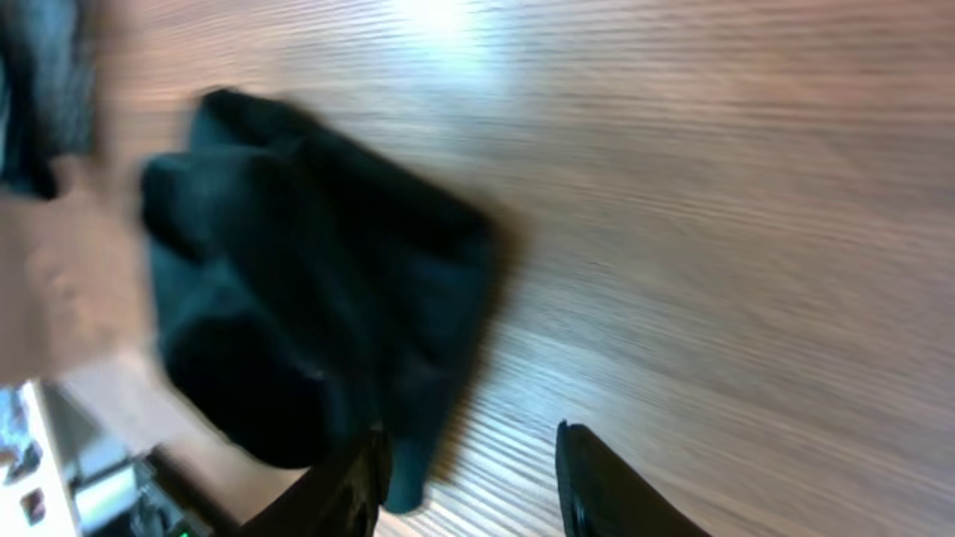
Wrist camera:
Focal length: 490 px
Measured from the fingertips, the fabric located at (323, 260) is 127 mm away.
